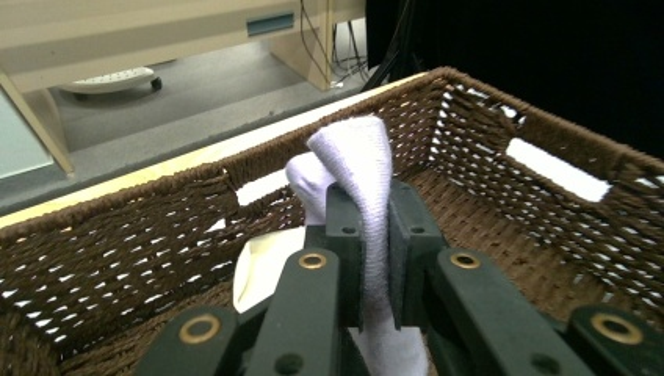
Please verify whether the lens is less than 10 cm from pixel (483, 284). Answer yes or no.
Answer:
Yes
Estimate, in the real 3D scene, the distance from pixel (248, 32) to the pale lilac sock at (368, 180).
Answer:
147.7 cm
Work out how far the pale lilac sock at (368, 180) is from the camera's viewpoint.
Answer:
9.7 cm
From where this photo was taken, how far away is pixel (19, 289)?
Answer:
19.5 cm
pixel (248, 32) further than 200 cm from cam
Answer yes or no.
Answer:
No
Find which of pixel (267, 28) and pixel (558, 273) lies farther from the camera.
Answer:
Pixel (267, 28)
